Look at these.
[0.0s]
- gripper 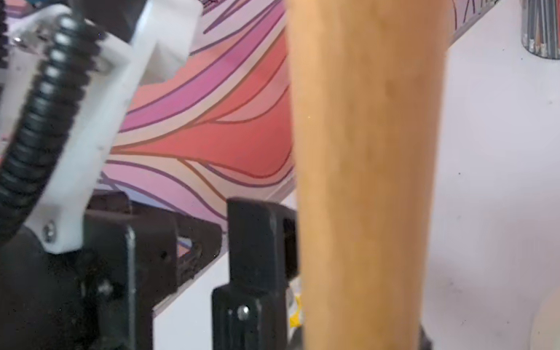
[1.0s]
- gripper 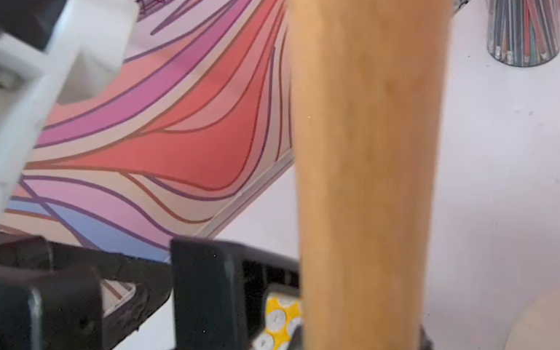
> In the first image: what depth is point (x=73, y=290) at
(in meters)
0.157 m
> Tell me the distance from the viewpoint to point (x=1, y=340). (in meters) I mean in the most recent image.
0.123 m
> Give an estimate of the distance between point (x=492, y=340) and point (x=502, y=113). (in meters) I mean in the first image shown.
0.236 m
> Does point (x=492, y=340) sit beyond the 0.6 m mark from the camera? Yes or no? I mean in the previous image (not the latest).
no
